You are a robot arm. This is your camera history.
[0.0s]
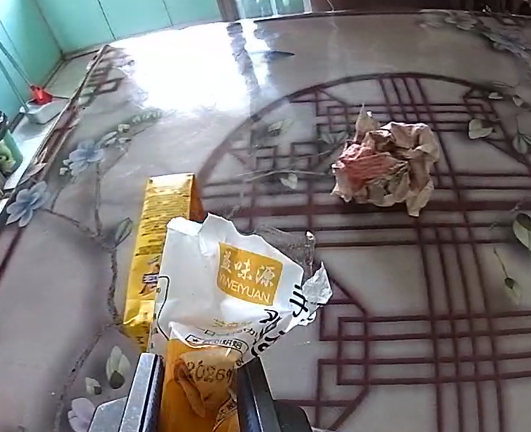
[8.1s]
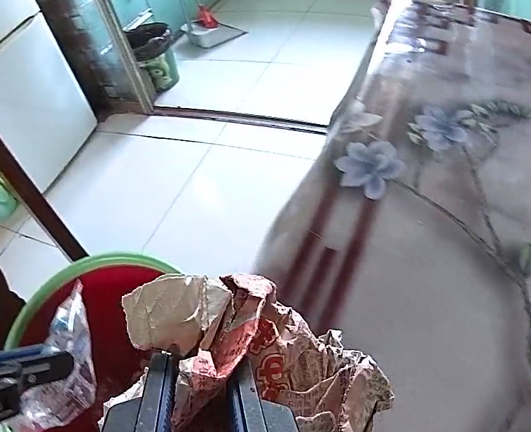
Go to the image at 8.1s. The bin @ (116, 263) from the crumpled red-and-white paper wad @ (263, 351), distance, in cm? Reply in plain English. The crumpled red-and-white paper wad @ (263, 351) lies at a distance from the bin @ (116, 263) of about 35.1 centimeters.
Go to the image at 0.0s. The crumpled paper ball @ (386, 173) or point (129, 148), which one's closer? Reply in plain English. When point (129, 148) and the crumpled paper ball @ (386, 173) are compared by distance to the camera, the closer is the crumpled paper ball @ (386, 173).
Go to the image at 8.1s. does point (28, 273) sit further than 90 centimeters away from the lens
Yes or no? Yes.
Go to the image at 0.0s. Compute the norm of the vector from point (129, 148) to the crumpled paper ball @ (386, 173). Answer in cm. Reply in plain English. The estimated distance from the crumpled paper ball @ (386, 173) to point (129, 148) is 28.7 centimeters.
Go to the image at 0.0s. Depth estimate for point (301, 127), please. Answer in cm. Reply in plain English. Point (301, 127) appears at a camera distance of 44.1 centimeters.
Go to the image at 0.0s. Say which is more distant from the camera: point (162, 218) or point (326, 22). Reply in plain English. Seen from the camera, of point (162, 218) and point (326, 22) the further one is point (326, 22).
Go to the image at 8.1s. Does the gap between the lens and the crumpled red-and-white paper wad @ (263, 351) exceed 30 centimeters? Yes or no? No.
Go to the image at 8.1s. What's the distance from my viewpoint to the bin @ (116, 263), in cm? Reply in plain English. The photo places the bin @ (116, 263) at a depth of 43.1 centimeters.
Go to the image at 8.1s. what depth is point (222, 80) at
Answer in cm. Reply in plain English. The depth at point (222, 80) is 187.5 centimeters.
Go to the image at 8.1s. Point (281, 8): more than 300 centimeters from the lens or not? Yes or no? No.
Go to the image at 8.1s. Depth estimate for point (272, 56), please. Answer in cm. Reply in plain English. The distance from the camera to point (272, 56) is 195.1 centimeters.
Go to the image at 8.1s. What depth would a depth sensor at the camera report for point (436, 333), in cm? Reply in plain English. The camera sees point (436, 333) at a depth of 25.7 centimeters.
